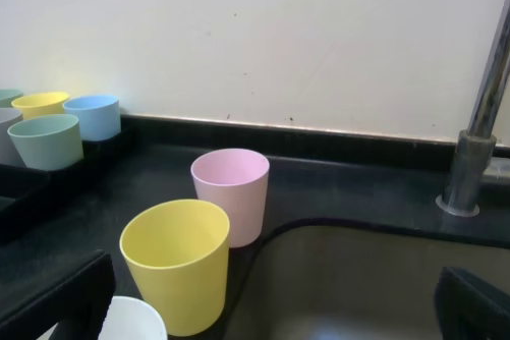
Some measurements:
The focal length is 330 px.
the faucet sideways correction (cm)	right by 21.7
fingers to the faucet forward along the tool axis (cm)	24.9
range to the yellow cup at (175, 237) from gripper tips (cm)	19.9
